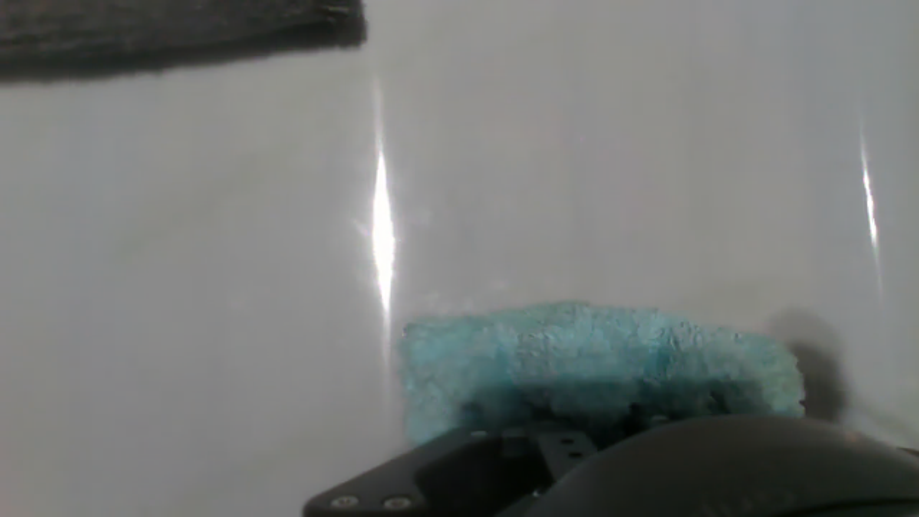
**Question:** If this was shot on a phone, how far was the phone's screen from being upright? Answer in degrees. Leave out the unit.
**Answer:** 84

